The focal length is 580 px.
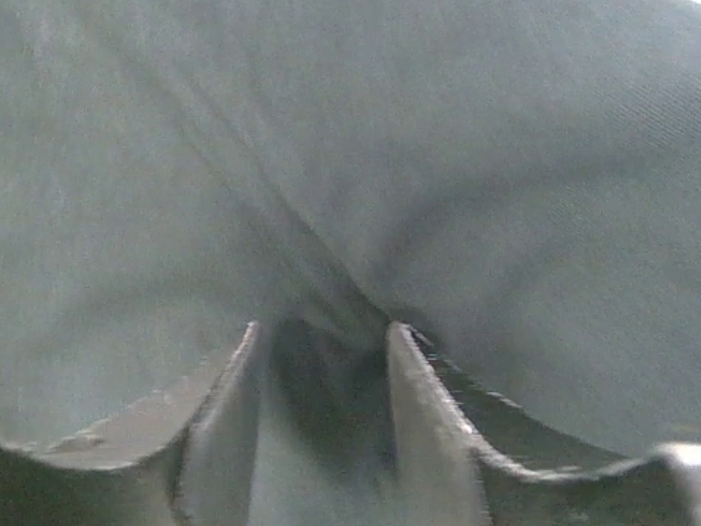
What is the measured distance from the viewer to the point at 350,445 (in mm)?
162

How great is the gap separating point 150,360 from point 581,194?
0.13 meters

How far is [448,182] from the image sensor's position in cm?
13.2

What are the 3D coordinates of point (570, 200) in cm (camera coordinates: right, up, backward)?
(4.8, 1.4, -12.7)

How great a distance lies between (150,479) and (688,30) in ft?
0.40

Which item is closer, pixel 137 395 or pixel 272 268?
pixel 272 268

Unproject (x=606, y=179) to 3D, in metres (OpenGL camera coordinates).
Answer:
(0.054, 0.018, -0.124)

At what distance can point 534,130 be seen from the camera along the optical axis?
12.3cm

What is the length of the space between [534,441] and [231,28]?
122 mm

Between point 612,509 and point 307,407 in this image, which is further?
point 307,407

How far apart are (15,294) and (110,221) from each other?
4.8 cm

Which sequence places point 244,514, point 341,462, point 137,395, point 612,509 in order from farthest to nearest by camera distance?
point 137,395 > point 341,462 > point 244,514 > point 612,509

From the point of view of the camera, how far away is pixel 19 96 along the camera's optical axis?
0.17m

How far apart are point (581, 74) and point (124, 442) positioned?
10.8 cm

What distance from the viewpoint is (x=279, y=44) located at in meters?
0.14

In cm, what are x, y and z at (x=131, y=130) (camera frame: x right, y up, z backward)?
(-6.3, 3.8, -16.3)

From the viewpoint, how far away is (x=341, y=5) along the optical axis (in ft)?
0.43

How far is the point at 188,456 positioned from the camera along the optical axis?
7.5cm

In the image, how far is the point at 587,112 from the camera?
0.12 m

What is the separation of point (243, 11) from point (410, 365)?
3.74 inches

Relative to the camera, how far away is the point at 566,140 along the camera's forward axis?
0.400ft

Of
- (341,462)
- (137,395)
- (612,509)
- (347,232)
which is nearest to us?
(612,509)

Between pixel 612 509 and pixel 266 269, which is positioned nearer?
pixel 612 509
